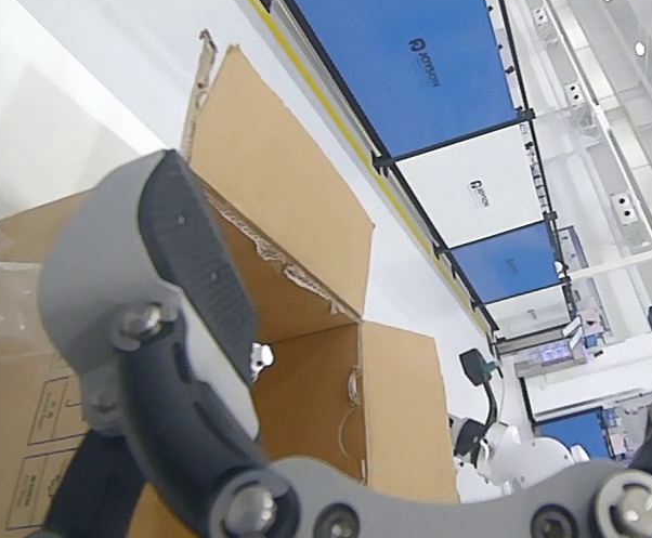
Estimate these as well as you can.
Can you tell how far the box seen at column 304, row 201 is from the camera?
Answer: 50 centimeters
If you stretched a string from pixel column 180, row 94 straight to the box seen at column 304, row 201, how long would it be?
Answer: 140 centimeters
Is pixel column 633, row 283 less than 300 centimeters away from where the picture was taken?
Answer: no
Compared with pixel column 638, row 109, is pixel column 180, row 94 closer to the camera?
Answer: yes
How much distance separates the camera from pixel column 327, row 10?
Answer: 248 centimeters
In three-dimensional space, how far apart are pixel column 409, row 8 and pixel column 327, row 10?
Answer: 42 centimeters
